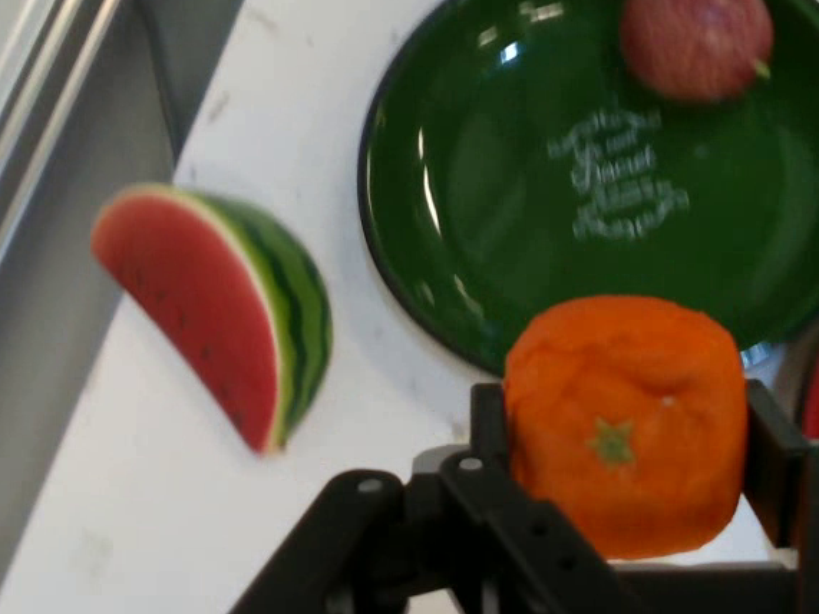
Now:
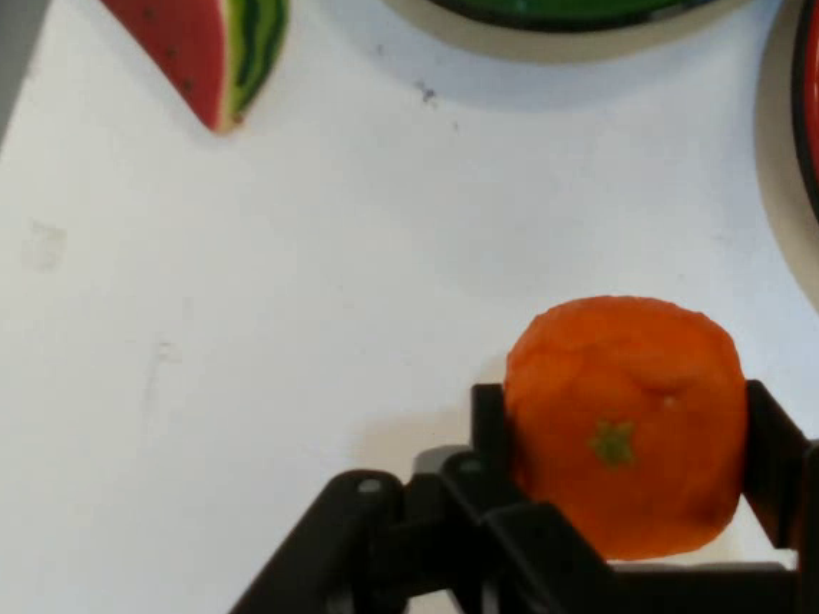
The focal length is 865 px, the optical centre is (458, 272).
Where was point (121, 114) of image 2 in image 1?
[172, 433]
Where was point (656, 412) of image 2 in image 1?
moved
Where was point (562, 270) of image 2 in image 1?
out of view
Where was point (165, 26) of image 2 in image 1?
[222, 367]
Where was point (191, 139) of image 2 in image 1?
[238, 462]
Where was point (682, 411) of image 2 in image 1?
moved
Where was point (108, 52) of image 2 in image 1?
[164, 374]
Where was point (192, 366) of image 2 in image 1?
out of view
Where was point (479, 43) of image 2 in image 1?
hidden
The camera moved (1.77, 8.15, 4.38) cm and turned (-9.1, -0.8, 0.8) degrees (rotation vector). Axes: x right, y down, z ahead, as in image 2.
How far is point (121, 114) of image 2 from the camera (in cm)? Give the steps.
Same point in image 1: (172, 433)
Lens distortion: small
With the camera's turn undone = (172, 433) rotated by (9.1, 0.8, -0.8) degrees = (191, 297)
Parallax in y = 297 - 114 = 183 px
Pixels from centre = 297 - 272 = 25 px
Depth = (focal length * move down - pixels from centre * move ahead) / parallax = (865 * 8.15 - 25 * 4.38) / 183 = (7049.75 - 109.5) / 183 = 6940.25 / 183 = 37.9 cm
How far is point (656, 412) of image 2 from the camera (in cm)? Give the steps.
Same point in image 1: it moved, so can't triangulate
Estimated depth: about 15.5 cm
